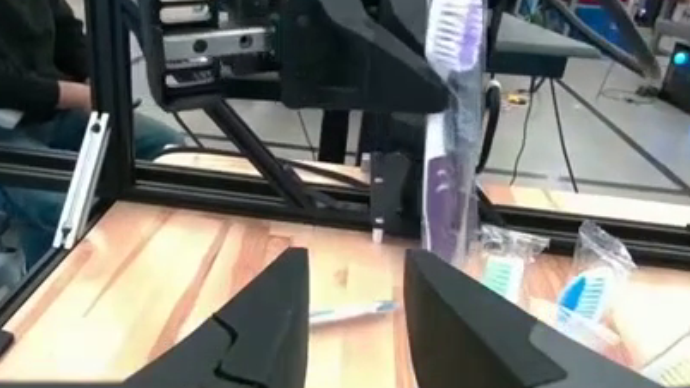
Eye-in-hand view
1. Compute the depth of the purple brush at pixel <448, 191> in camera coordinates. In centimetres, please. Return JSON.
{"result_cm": 20.5}
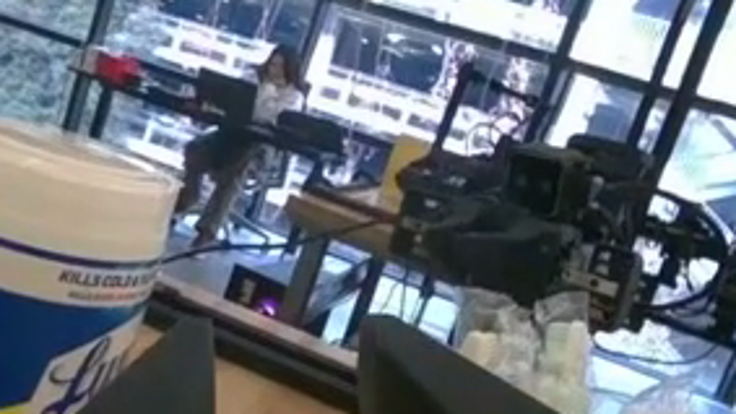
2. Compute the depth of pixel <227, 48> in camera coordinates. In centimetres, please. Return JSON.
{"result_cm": 482.5}
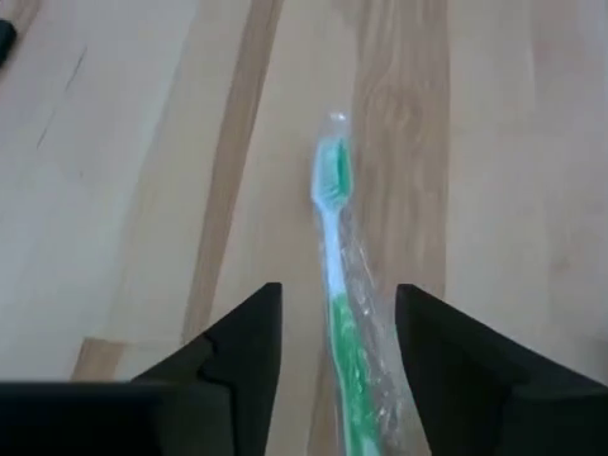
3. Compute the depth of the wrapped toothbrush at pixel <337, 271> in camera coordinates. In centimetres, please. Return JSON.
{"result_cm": 16.2}
